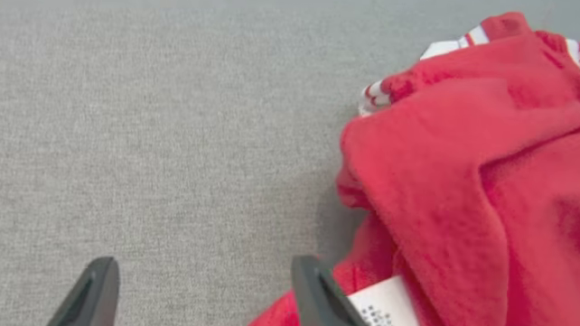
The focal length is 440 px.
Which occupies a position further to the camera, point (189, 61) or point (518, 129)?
point (189, 61)

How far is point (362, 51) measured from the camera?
12.57 inches

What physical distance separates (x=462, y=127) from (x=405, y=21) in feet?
0.711

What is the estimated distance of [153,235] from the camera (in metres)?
0.191

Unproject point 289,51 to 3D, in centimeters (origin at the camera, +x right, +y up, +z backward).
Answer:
(-0.1, 7.2, -30.5)

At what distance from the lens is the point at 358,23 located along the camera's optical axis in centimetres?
34.8

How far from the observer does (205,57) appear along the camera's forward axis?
0.929ft

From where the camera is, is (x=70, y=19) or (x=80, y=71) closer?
(x=80, y=71)

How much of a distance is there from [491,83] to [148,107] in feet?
0.541

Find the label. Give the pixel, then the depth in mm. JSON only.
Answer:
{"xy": [388, 317], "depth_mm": 148}

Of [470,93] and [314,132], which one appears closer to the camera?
[470,93]

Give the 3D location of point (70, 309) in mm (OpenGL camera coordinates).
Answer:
(-41, -28, -78)

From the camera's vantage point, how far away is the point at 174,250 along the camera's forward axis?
188 mm

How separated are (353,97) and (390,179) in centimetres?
13.0

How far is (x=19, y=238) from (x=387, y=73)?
23.6 centimetres

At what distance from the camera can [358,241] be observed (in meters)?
0.177

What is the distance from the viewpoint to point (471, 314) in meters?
0.142

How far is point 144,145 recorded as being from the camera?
223 millimetres
